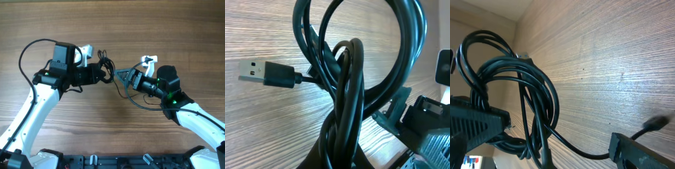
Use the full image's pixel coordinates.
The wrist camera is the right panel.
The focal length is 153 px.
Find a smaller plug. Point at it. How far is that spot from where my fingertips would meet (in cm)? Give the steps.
Where the fingertips would meet: pixel (539, 140), depth ≈ 9.5 cm
Smaller plug: pixel (655, 123), depth ≈ 17.4 cm
Ahead = object depth − fingertip depth = 17.4 − 9.5 = 7.9 cm
Right of the fingertips ≈ 13.4 cm
Down from the fingertips ≈ 1.0 cm
Total distance = √(ahead² + right² + down²) = √(7.9² + 13.4² + 1.0²) = 15.6 cm
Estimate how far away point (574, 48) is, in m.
0.34
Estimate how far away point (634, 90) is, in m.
0.20
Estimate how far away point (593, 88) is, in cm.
26.9
